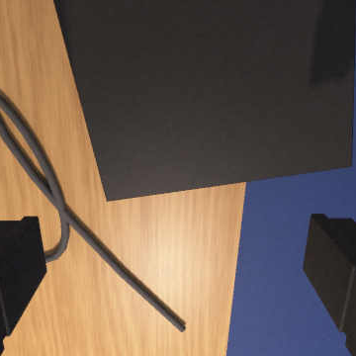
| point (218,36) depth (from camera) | 14.7 cm. |
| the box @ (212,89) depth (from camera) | 15.5 cm. |
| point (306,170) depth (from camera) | 16.9 cm. |
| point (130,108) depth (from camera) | 15.9 cm. |
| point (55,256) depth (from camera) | 26.6 cm. |
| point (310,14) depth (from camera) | 14.3 cm. |
